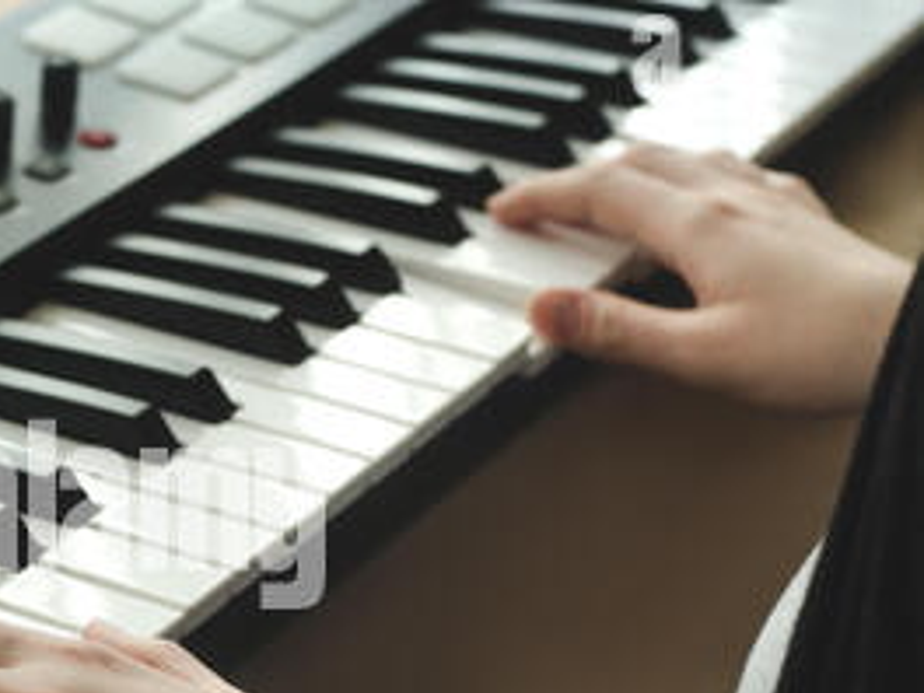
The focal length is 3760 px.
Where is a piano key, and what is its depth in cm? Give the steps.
Pixel: (484, 253)
Edges: (208, 201), (617, 271)
Size in the image = √((617 − 208)² + (271 − 201)²) = 415 px
Physical size ≈ 13.3 cm
Depth = focal length × physical size ÷ size in the image = 3760 × 13.3 ÷ 415 = 120.5 cm
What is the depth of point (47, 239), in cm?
114.5
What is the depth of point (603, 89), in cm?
129.8
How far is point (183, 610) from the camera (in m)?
1.009
